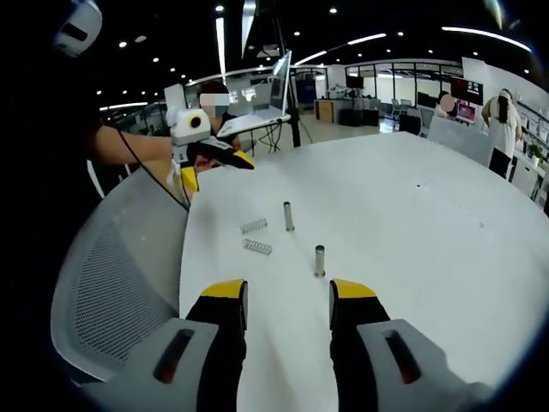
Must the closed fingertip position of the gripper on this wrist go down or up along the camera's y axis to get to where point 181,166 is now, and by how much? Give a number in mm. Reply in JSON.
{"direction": "up", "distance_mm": 126}

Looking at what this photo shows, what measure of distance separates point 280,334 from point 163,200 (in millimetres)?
382

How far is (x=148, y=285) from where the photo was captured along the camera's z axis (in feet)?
0.699

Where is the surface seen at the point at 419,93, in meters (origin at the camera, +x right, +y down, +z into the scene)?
(3.711, -2.976, 3.165)

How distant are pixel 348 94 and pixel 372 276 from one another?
5601 millimetres

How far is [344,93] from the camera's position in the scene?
4433mm

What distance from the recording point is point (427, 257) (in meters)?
0.221

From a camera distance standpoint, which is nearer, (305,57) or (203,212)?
(203,212)

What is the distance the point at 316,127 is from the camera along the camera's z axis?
4454mm

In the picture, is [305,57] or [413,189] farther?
[305,57]

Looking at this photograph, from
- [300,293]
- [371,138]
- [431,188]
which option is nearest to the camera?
[300,293]

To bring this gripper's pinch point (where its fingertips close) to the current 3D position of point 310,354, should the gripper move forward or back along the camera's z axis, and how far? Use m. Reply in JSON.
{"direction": "forward", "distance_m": 0.023}

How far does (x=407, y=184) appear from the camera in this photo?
41.0 cm

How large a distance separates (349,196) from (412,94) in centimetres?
547.9

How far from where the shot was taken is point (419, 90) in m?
3.165

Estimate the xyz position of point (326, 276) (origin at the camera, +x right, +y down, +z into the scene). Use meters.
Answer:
(0.063, 0.105, 0.239)

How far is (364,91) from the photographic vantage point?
170.50 inches

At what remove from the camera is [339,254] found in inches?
10.60

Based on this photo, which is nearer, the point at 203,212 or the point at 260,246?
the point at 260,246

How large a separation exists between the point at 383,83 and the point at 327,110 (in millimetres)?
2026

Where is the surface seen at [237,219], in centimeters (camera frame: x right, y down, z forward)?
(-9.6, 3.5, 38.2)

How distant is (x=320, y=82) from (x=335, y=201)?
19.093ft

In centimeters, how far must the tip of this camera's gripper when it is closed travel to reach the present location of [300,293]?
11.6

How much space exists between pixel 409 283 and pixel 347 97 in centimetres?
559.3

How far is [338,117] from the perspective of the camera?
458.8cm

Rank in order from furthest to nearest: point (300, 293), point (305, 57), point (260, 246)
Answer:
point (305, 57) > point (260, 246) > point (300, 293)

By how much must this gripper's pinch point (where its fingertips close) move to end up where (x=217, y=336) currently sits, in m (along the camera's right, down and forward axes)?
(-0.029, -0.010, -0.072)
